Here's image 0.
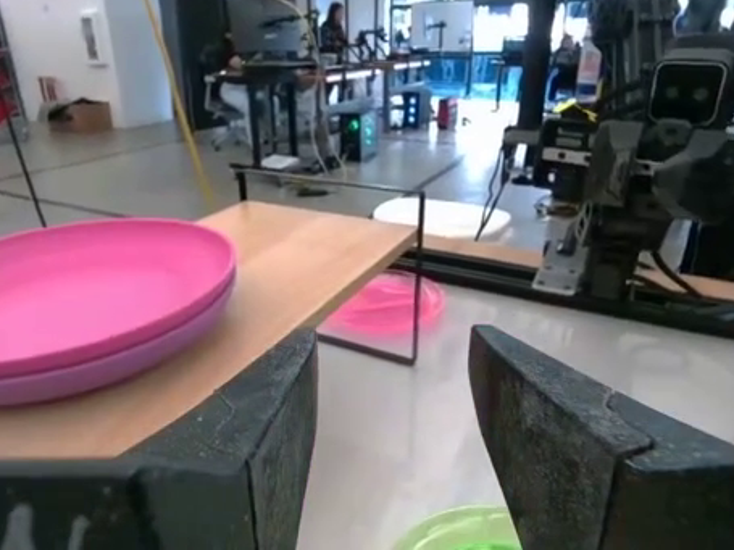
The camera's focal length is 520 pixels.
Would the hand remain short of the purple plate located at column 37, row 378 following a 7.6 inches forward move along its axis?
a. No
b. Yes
a
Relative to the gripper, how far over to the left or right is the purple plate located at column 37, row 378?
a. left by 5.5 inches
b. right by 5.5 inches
a
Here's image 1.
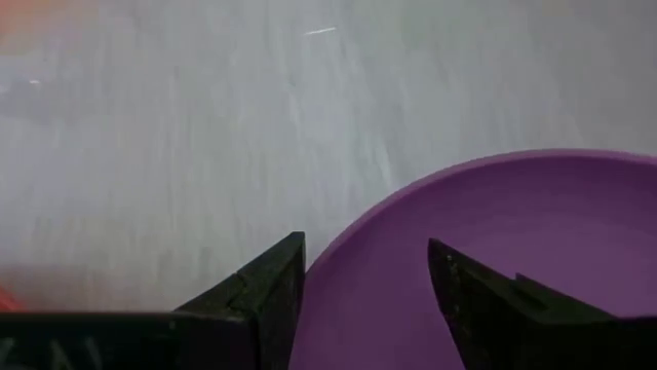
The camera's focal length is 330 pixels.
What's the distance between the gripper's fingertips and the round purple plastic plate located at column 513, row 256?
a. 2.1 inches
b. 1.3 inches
a
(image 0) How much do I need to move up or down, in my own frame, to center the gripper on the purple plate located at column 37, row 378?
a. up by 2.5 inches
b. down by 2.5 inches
b
